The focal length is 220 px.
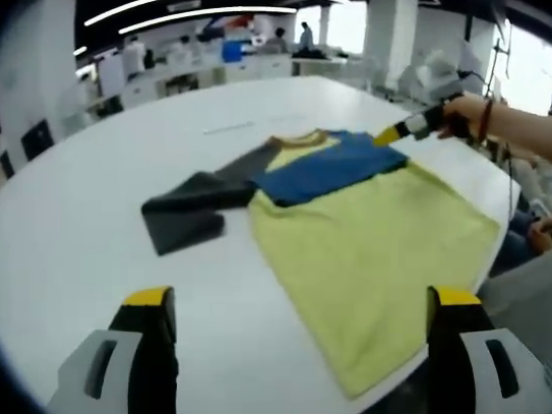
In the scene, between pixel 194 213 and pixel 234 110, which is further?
pixel 234 110

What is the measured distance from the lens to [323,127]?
500 millimetres

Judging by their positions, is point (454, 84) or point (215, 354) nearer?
point (215, 354)

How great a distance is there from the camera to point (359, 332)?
0.546ft

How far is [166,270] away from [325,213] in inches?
8.42

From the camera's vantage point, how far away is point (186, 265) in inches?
8.98

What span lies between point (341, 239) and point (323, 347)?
0.425 ft

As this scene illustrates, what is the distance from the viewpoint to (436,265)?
0.676ft

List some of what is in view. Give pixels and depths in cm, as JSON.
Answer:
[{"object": "grey sleeve", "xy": [191, 214], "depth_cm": 27.7}, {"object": "T-shirt", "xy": [371, 234], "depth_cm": 25.2}, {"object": "blue sleeve", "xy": [326, 165], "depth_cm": 35.5}]

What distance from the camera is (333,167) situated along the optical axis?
351 mm

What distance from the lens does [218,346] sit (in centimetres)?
16.3

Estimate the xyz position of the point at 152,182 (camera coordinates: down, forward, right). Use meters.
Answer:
(-0.042, 0.347, -0.225)

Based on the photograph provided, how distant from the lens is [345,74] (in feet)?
7.10

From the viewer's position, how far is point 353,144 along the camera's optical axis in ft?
1.37

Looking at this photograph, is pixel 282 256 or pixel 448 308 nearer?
pixel 448 308

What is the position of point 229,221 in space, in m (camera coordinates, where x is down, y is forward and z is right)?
(0.019, 0.278, -0.061)

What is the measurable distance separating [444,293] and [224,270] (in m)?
0.20

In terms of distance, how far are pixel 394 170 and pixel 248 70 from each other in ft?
7.30
